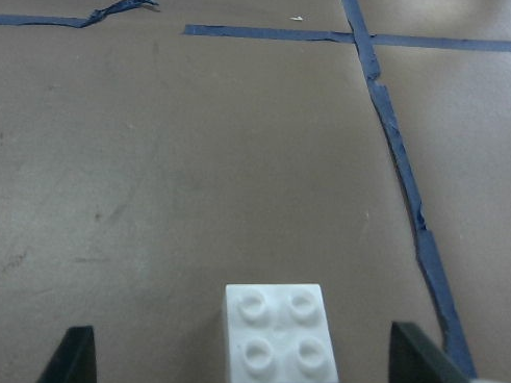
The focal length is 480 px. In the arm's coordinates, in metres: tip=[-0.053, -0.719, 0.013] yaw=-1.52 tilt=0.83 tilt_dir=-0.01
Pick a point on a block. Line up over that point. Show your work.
Block: at (279, 354)
Going straight down, the gripper lands at: (240, 339)
Gap right in the image ≈ 0.009 m
Gap up in the image ≈ -0.009 m
Image right, in the arm's axes = (cos(yaw), sin(yaw)) = (cos(-1.52), sin(-1.52)) = (0.051, -0.999)
Image up, in the arm's axes = (-sin(yaw), cos(yaw)) = (0.999, 0.051)
Move = gap right × image right + gap up × image up = 0.009 × (0.051, -0.999) + (-0.009) × (0.999, 0.051) = (-0.009, -0.009) m
New position = tip + move = (-0.053, -0.719) + (-0.009, -0.009) = (-0.062, -0.728) m
Distance to move = √((-0.009)² + (-0.009)²) = 0.013 m
Lined up before moving (within 0.02 m)? 0.013 < 0.02, so yes
